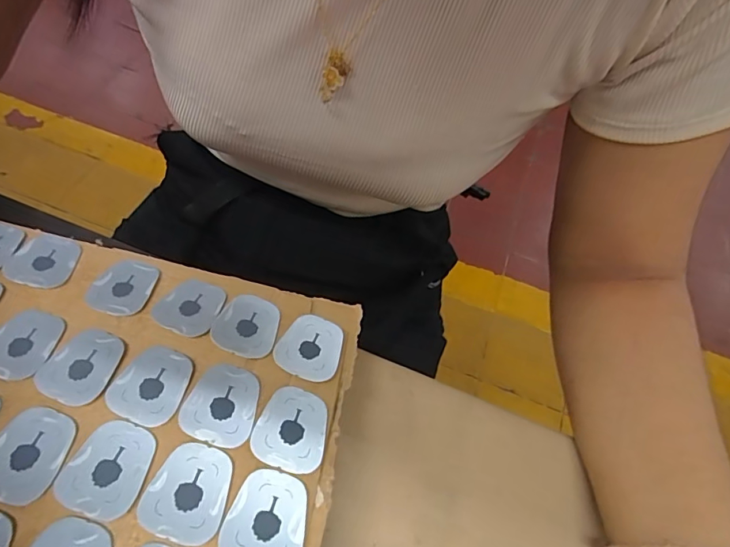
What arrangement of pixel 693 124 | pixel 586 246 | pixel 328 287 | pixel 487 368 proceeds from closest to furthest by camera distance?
pixel 693 124
pixel 586 246
pixel 328 287
pixel 487 368

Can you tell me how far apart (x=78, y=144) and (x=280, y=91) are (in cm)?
136.0

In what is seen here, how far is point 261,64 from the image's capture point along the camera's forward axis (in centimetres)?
23.8

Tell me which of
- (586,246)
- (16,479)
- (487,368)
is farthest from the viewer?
(487,368)

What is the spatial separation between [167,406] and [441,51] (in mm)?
214

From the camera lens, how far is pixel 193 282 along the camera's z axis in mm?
266

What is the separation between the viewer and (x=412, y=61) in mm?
228

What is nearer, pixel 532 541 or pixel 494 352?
pixel 532 541

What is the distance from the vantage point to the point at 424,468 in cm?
25.7

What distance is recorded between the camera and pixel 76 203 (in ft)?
4.126

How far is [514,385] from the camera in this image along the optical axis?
43.65 inches

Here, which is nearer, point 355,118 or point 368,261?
point 355,118

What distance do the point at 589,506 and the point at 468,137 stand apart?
21.4 centimetres

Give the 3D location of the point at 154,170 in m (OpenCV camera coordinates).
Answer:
(-0.682, -0.333, 1.444)

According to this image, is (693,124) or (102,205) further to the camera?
(102,205)

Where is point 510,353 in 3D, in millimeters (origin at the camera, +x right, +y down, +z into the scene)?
(348, 195, 1150)

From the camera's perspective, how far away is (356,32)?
0.718 ft

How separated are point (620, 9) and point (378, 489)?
0.252m

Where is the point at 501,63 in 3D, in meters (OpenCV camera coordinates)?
(0.065, -0.101, 0.227)

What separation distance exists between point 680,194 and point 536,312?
0.997 meters

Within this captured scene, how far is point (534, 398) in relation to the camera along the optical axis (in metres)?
1.095

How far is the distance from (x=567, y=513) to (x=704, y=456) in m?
0.073

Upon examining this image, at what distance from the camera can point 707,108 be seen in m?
0.228
